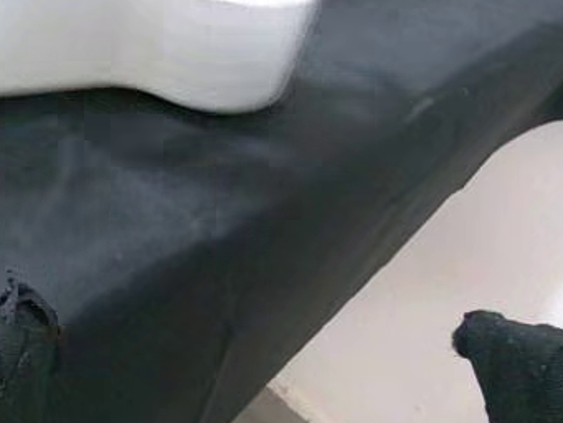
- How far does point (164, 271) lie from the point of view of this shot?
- 16.4 centimetres
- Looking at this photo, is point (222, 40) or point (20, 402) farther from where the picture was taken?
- point (222, 40)
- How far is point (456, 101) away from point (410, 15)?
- 6.0 centimetres
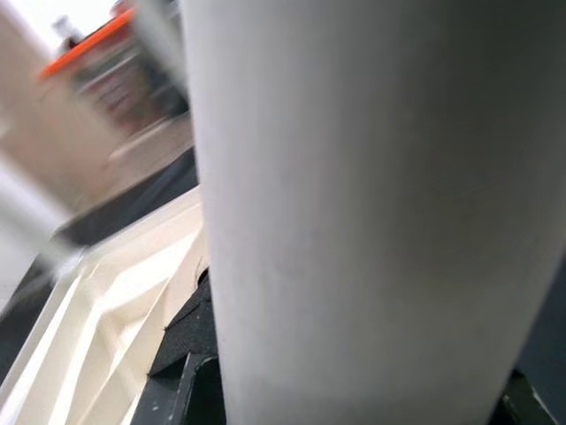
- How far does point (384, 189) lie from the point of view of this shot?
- 4.2 centimetres
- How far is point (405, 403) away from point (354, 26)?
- 5.4 centimetres
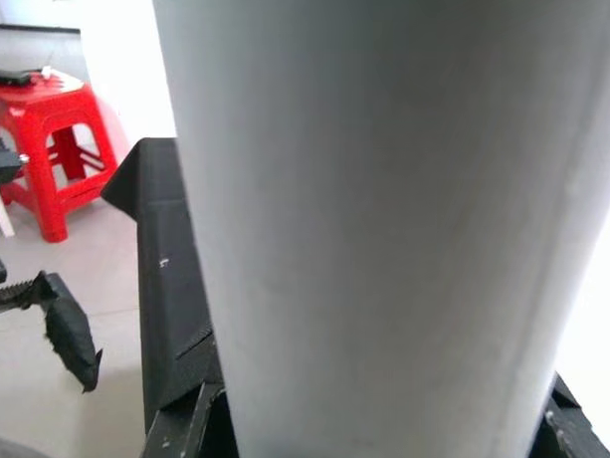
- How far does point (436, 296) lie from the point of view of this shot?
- 4.7 centimetres
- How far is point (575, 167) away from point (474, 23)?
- 1.9 centimetres
